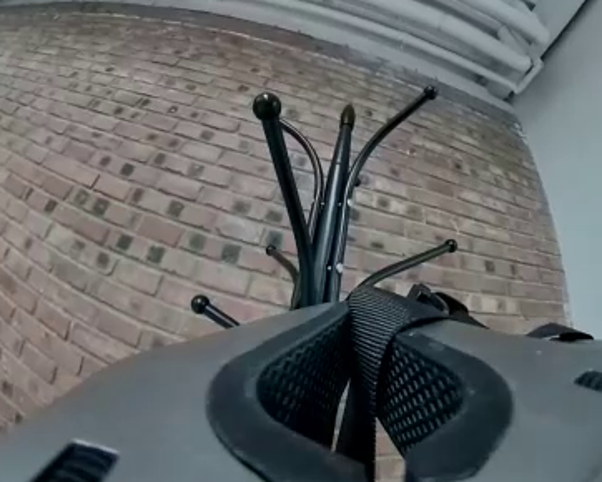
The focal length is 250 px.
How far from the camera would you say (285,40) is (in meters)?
0.883

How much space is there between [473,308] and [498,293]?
0.114 metres

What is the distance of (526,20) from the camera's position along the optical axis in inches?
19.38

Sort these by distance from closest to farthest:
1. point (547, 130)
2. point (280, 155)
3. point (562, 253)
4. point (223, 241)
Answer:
point (280, 155) < point (223, 241) < point (562, 253) < point (547, 130)

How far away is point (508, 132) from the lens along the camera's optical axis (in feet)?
2.908

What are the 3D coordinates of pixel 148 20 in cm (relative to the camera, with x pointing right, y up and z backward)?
(-78.7, 97.4, -84.1)

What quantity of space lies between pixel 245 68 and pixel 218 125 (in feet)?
0.996

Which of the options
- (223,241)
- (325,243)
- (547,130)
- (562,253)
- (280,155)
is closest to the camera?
(280,155)

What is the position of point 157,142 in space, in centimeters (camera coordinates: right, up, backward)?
(-42.0, 26.0, -64.9)

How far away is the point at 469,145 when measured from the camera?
0.808m

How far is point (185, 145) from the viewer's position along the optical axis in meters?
0.655

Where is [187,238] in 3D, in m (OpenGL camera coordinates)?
(-0.264, -0.001, -0.581)

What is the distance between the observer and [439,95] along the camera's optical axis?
899 millimetres

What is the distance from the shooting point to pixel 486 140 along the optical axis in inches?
32.84

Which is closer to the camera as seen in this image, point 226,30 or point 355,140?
point 355,140

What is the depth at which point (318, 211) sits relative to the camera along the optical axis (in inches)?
12.94

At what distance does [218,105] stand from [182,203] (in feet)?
1.152

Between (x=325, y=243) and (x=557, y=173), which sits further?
(x=557, y=173)

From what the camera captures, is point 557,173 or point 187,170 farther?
point 557,173

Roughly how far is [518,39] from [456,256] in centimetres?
120.6

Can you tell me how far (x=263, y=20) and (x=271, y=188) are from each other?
3.108 ft

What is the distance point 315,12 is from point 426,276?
111.1 centimetres

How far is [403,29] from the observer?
2.510ft
